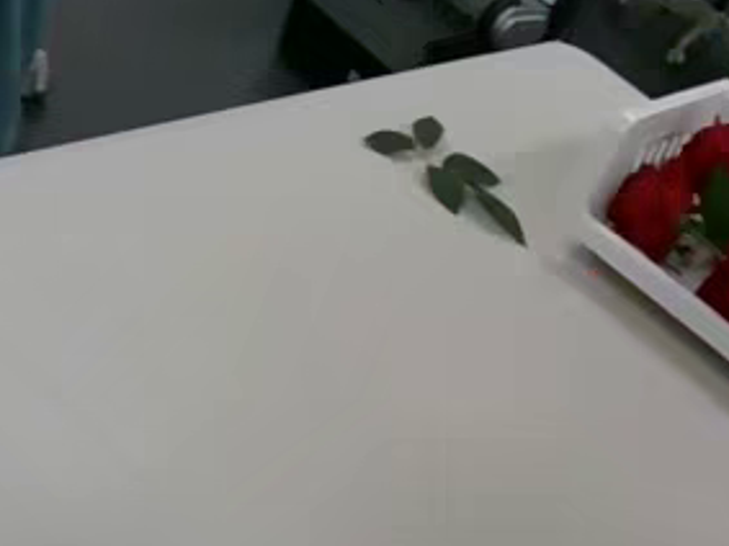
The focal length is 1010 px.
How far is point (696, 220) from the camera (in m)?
0.91
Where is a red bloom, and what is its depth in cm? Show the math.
Pixel: (655, 207)
Endpoints: (629, 240), (684, 168)
Size in the image = sqrt((684 - 629)**2 + (240 - 168)**2) = 91 px
Real size ~ 8.2 cm
Distance = focal length * real size / size in the image = 1010 * 8.2 / 91 = 91.0 cm
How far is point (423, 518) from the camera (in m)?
0.57
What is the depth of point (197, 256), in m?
0.65
